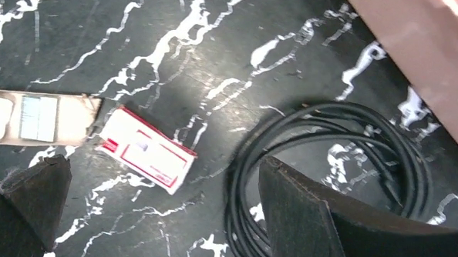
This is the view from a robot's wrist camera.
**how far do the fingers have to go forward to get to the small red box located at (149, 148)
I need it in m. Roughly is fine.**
about 0.06 m

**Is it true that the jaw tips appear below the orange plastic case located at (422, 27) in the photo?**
yes

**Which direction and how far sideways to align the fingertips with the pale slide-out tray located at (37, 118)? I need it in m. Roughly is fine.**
0.10 m to the left

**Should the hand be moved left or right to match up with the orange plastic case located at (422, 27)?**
right

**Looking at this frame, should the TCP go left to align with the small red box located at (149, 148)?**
yes

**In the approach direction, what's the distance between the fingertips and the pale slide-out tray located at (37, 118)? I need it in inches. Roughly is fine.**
about 3 in

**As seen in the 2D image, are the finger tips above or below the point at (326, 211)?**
above

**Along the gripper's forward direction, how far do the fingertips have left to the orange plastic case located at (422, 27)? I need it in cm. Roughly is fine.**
about 8 cm

